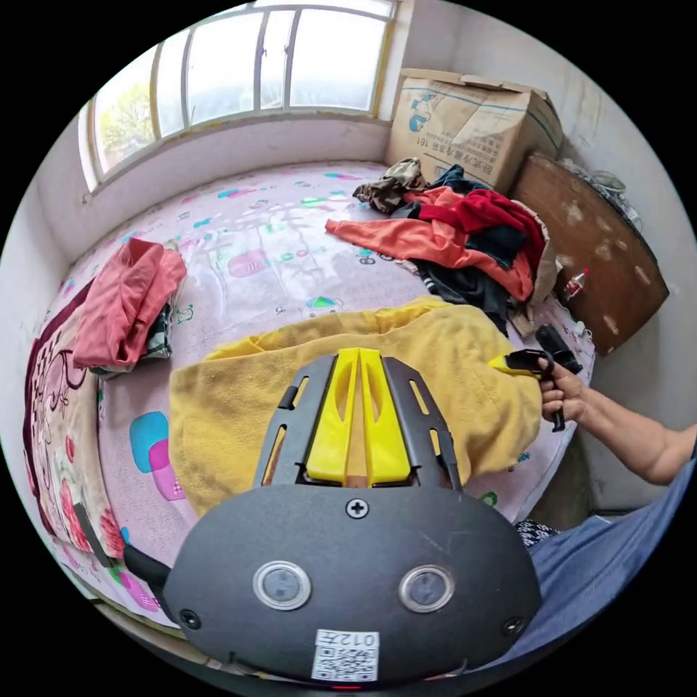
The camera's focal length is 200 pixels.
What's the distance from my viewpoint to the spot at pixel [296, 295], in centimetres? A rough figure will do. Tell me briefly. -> The camera is 48 cm from the spot at pixel [296, 295].
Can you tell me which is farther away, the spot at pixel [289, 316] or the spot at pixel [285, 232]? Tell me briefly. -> the spot at pixel [285, 232]
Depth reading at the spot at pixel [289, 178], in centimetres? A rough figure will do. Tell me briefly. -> Its depth is about 96 cm.
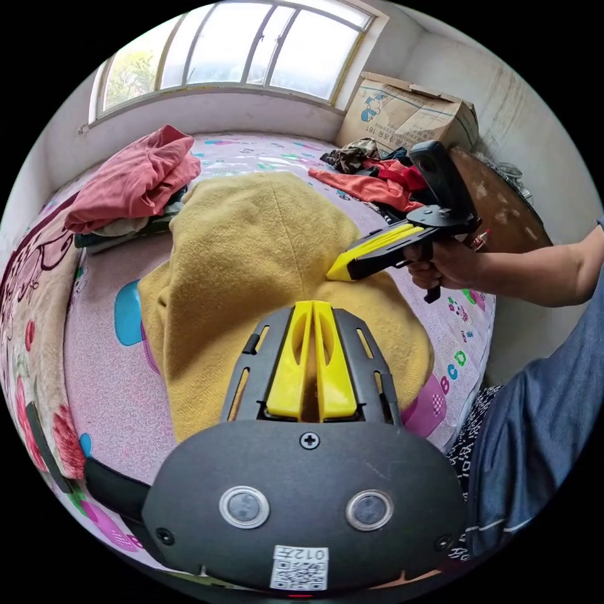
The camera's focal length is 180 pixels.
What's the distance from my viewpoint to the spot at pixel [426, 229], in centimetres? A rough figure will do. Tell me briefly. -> The camera is 13 cm from the spot at pixel [426, 229].
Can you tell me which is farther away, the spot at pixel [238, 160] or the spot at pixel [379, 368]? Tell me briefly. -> the spot at pixel [238, 160]
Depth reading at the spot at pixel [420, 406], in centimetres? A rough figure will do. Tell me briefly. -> Its depth is about 25 cm.
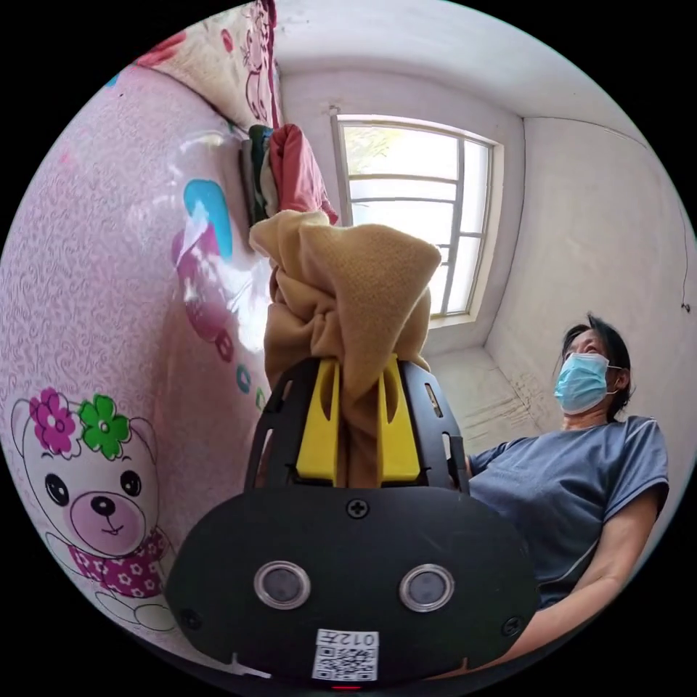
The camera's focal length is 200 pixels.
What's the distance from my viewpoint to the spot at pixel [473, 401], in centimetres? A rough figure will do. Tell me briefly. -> The camera is 243 cm from the spot at pixel [473, 401].
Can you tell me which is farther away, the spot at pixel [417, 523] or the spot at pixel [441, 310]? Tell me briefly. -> the spot at pixel [441, 310]
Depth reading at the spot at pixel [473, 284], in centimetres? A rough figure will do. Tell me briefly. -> Its depth is about 255 cm.
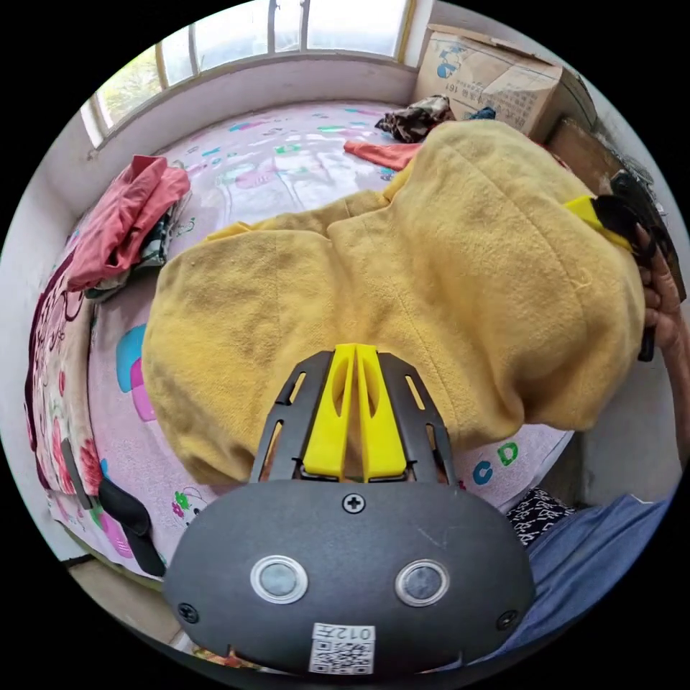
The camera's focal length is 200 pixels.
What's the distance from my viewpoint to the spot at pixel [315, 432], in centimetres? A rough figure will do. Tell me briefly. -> The camera is 7 cm from the spot at pixel [315, 432].
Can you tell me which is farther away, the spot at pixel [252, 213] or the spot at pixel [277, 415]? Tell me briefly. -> the spot at pixel [252, 213]
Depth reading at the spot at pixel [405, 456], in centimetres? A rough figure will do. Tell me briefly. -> Its depth is about 7 cm.
